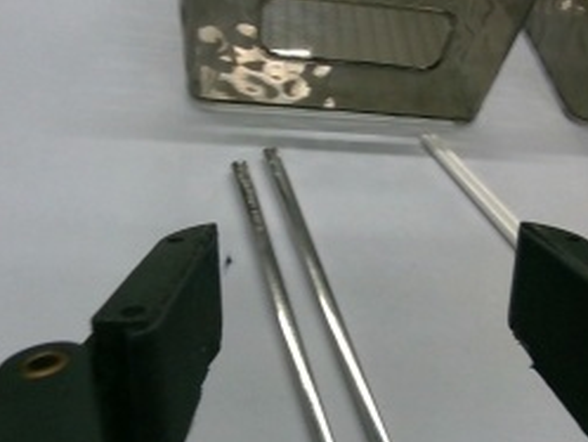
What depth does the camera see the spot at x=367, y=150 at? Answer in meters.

Maybe 0.246 m.

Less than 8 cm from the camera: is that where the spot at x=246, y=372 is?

No.

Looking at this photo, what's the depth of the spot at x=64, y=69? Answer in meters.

Close to 0.261 m.

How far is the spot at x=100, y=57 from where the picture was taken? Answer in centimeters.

It's roughly 27.0 cm from the lens.

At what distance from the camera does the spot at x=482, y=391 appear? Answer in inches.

The depth is 7.0 in.

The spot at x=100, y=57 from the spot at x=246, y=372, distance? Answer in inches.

It's about 7.3 in.

